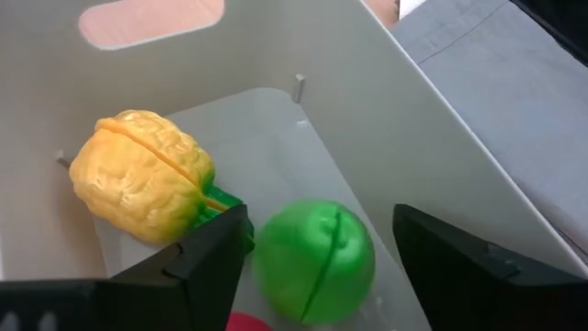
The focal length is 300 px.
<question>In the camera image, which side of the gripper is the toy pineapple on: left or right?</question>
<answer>Left</answer>
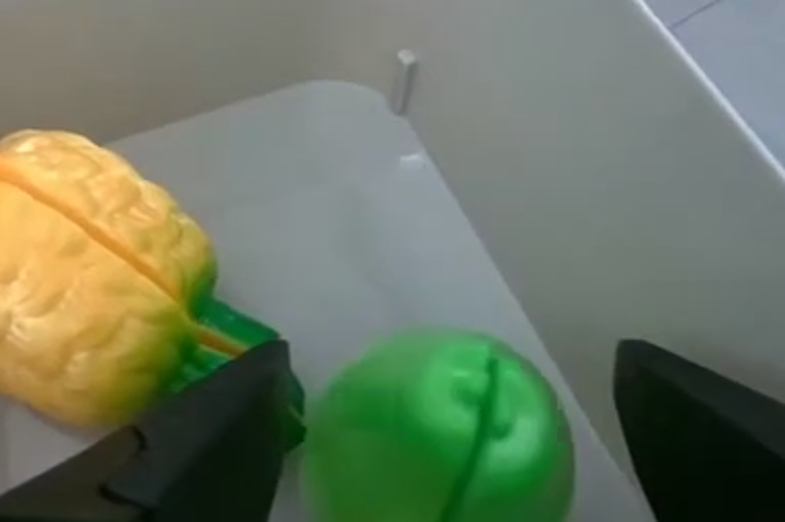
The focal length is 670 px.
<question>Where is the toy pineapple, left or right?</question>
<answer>Left</answer>
